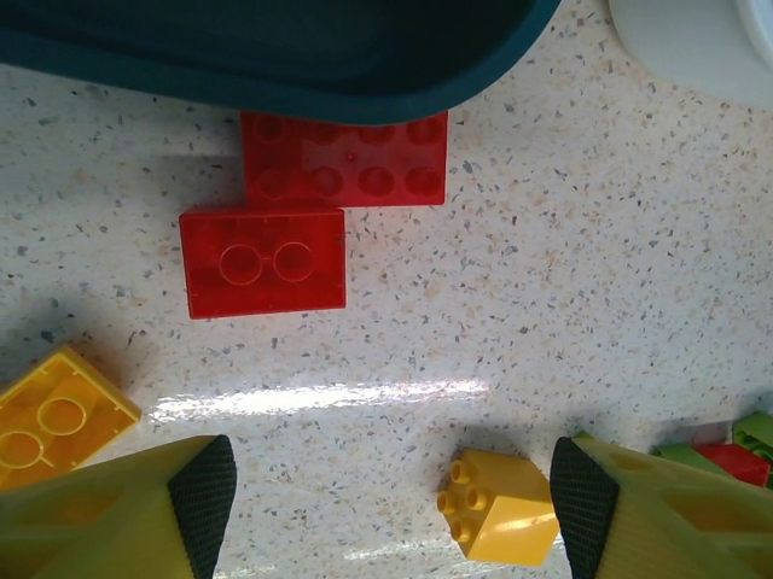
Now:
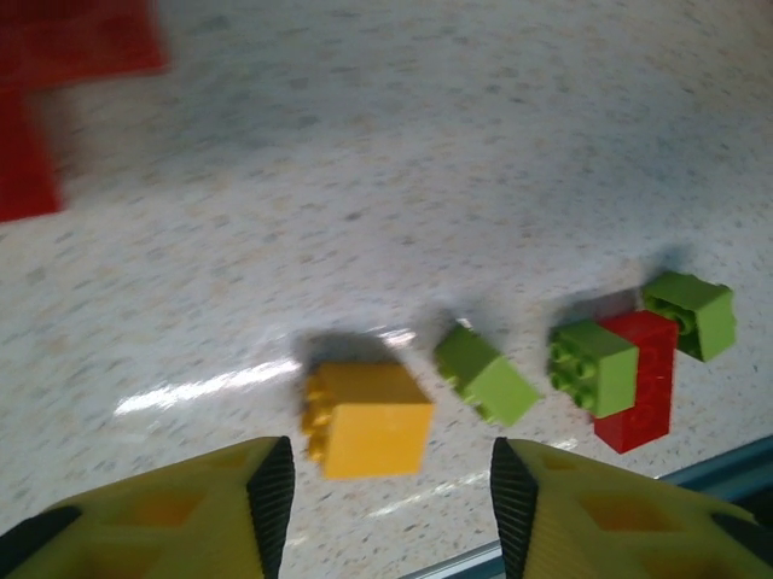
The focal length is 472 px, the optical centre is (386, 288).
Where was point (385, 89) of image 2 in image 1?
[574, 233]
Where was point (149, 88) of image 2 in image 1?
[403, 209]
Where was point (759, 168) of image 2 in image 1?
out of view
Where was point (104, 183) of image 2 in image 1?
[347, 277]
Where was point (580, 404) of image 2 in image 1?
hidden
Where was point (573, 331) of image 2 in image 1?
[671, 451]
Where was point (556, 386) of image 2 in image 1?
hidden
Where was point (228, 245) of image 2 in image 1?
[424, 340]
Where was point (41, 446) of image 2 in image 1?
hidden
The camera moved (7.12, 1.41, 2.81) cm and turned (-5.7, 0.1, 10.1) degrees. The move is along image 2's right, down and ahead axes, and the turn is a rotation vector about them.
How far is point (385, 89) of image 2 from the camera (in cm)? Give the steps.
Same point in image 1: (574, 233)
Lens distortion: small
With the camera's turn undone = (574, 233) rotated by (5.7, -0.1, -10.1) degrees = (560, 152)
Disparity in x = 560 - 385 = 175 px
Pixels from centre = 560 - 386 = 174 px
Depth = (focal length * move right - pixels from centre * move ahead) / disparity = (472 * 7.12 - 174 * 2.81) / 175 = (3360.64 - 488.94) / 175 = 2871.7 / 175 = 16.4 cm
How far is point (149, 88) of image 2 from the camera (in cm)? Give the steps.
Same point in image 1: (403, 209)
Lens distortion: small
With the camera's turn undone = (403, 209) rotated by (5.7, -0.1, -10.1) degrees = (384, 158)
Disparity in x = 384 - 149 = 235 px
Pixels from centre = 384 - 386 = -2 px
Depth = (focal length * move right - pixels from centre * move ahead) / disparity = (472 * 7.12 - (-2) * 2.81) / 235 = (3360.64 - (-5.62)) / 235 = 3366.26 / 235 = 14.3 cm
